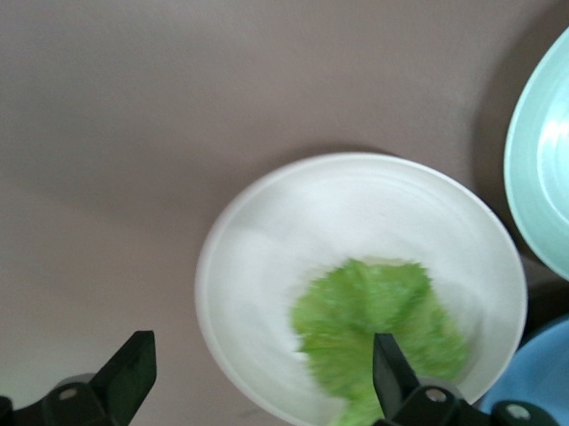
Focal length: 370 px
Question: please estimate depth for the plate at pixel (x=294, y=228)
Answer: 27.2 cm

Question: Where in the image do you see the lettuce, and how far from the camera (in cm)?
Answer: (x=372, y=324), 26.6 cm

